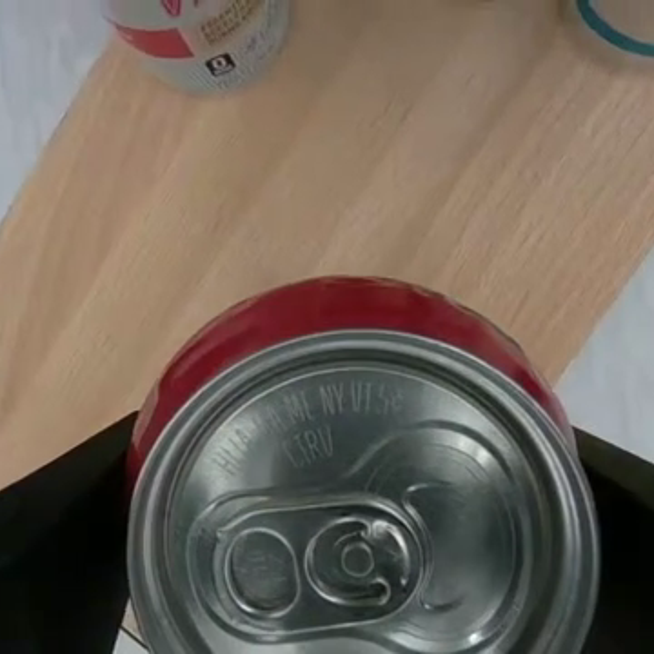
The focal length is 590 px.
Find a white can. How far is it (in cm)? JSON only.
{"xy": [208, 42], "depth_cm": 17.3}
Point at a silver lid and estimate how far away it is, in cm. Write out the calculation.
Pixel: (364, 520)
Edges: (134, 493), (587, 490)
Size in the image = √((587 - 134)² + (493 - 490)²) = 453 px
Real size ≈ 5.4 cm
Depth = focal length · real size / size in the image = 590 · 5.4 / 453 = 7.0 cm
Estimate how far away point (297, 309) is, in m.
0.077
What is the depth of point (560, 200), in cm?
17.5
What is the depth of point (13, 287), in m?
0.213
